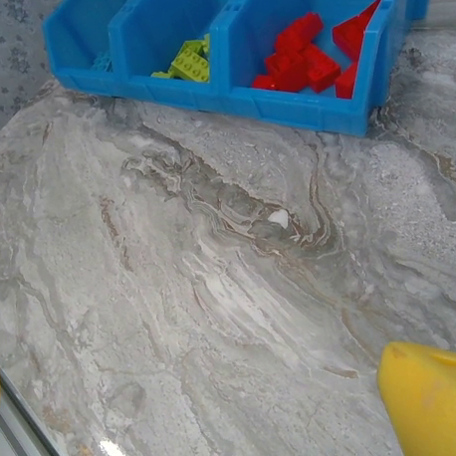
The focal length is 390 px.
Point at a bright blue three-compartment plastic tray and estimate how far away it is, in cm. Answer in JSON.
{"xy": [134, 20], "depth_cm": 48.2}
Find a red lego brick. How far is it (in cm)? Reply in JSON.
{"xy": [325, 70], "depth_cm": 42.7}
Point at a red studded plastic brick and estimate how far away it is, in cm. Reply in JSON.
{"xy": [287, 67], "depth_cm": 42.8}
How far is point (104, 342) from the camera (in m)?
0.39
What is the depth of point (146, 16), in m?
0.49
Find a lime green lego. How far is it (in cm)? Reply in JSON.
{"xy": [189, 67], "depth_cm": 50.4}
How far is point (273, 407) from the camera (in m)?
0.30
